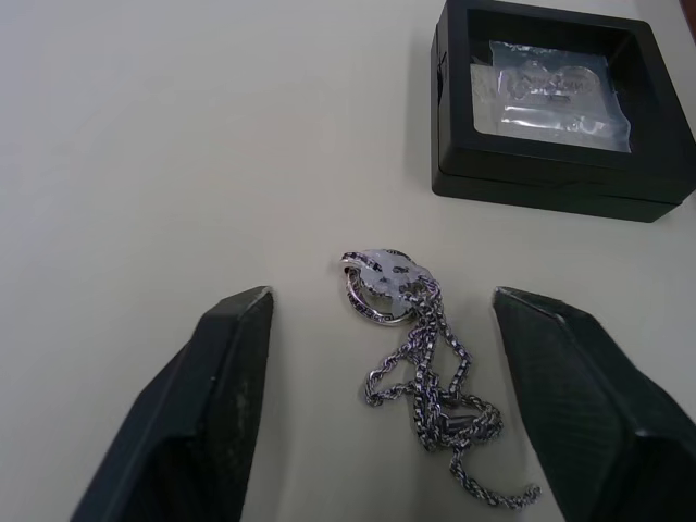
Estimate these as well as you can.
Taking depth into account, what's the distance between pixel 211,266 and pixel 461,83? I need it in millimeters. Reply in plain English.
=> The distance from pixel 211,266 to pixel 461,83 is 82mm.
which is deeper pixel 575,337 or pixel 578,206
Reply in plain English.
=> Between pixel 575,337 and pixel 578,206, the greater distance from the camera belongs to pixel 578,206.
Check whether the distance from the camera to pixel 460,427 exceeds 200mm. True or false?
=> false
